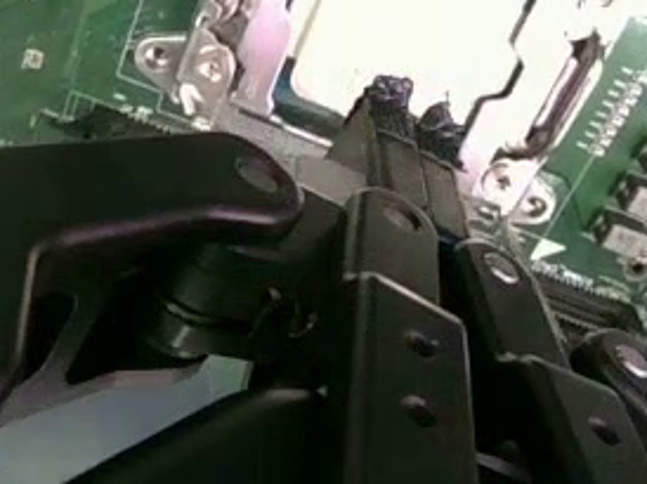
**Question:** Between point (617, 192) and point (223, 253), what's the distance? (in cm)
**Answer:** 13.9 centimeters

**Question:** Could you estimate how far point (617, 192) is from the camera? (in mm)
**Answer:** 219 millimeters

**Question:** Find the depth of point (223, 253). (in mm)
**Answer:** 106 millimeters

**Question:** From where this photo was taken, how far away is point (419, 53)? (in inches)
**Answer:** 7.7 inches

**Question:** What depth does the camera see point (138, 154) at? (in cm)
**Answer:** 10.3 centimeters

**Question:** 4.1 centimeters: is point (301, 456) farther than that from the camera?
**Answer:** yes

